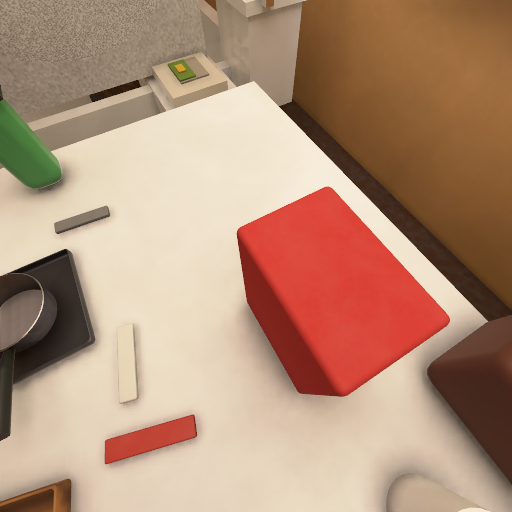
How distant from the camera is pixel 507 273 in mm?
1296

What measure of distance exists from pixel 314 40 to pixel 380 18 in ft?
1.77

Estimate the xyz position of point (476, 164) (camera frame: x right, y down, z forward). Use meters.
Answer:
(1.008, -0.418, 1.200)

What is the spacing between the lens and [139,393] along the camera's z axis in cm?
44.5

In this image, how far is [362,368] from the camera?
0.22 m

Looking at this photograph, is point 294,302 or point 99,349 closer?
point 294,302

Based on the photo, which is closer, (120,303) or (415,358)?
(415,358)

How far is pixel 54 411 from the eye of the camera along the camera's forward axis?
43.5cm

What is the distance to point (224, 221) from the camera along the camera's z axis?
23.75 inches

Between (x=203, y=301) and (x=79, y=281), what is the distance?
0.850 ft

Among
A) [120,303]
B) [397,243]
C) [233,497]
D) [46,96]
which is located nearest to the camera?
[233,497]

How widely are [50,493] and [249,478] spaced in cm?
29.1

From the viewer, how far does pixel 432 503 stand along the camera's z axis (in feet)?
1.00

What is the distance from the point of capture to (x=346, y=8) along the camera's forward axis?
1.42 meters

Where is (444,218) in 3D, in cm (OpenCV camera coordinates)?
(105.0, -20.9, 146.2)

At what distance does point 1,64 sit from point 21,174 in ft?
3.43

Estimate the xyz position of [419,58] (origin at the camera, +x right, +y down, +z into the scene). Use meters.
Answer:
(0.754, -0.911, 1.211)

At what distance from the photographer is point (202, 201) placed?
2.069 ft

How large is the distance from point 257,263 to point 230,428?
1.021ft

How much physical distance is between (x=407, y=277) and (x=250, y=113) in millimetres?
705

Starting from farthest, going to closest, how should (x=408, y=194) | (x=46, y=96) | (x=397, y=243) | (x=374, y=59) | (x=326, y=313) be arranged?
(x=408, y=194) > (x=374, y=59) > (x=46, y=96) > (x=397, y=243) > (x=326, y=313)

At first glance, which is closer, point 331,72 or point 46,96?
point 46,96

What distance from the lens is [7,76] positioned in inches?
46.96
